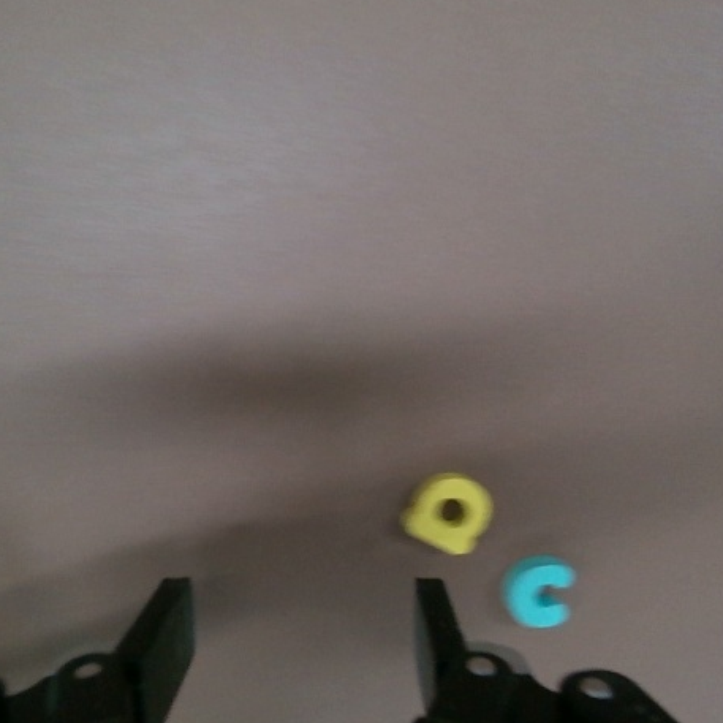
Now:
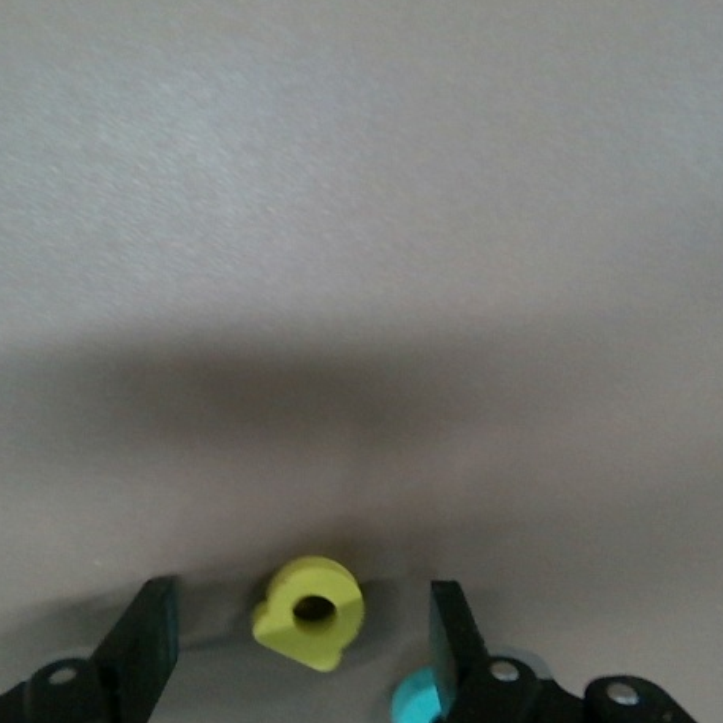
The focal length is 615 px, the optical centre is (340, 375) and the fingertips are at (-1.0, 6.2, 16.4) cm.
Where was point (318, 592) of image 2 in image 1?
[452, 495]
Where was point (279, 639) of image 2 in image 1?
[424, 532]
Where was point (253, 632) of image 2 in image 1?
[404, 528]
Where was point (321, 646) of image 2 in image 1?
[456, 535]
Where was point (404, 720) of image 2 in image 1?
[515, 596]
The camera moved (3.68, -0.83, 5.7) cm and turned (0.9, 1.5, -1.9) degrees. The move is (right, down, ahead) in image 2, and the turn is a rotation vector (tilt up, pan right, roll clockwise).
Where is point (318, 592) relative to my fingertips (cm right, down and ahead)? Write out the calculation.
Same point in image 1: (452, 495)
Lens distortion: small
With the camera's turn undone = (452, 495) rotated by (-0.9, -1.5, 1.9) degrees = (432, 508)
Shift in x = 432 - 318 = 114 px
Pixels from centre = 432 - 340 = 92 px
Depth = (focal length × move right - pixels from centre × move ahead) / shift = (615 × 3.68 - 92 × 5.7) / 114 = (2263.2 - 524.4) / 114 = 1738.8 / 114 = 15.3 cm
Right of the camera = (x - centre x) × depth / focal length = (318 - 340) × 15.3 / 615 = -0.5 cm
Down from the camera = (y - centre y) × depth / focal length = (592 - 375) × 15.3 / 615 = 5.4 cm
From the fingertips = (right, down, depth) - fingertips = (-0.5, 5.4, 15.3) - (-1.0, 6.2, 16.4) = (0.5, -0.8, -1.1) cm
Is that point where the fingertips would close? yes
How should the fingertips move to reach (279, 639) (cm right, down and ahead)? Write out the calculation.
Same point in image 1: (424, 532)
Lens distortion: small
With the camera's turn undone = (424, 532) rotated by (-0.9, -1.5, 1.9) degrees = (403, 544)
Shift in x = 403 - 279 = 124 px
Pixels from centre = 403 - 340 = 63 px
Depth = (focal length × move right - pixels from centre × move ahead) / shift = (615 × 3.68 - 63 × 5.7) / 124 = (2263.2 - 359.1) / 124 = 1904.1 / 124 = 15.4 cm
Right of the camera = (x - centre x) × depth / focal length = (279 - 340) × 15.4 / 615 = -1.5 cm
Down from the camera = (y - centre y) × depth / focal length = (639 - 375) × 15.4 / 615 = 6.6 cm
From the fingertips = (right, down, depth) - fingertips = (-1.5, 6.6, 15.4) - (-1.0, 6.2, 16.4) = (-0.5, 0.4, -1.0) cm
Is that point where the fingertips would close? yes
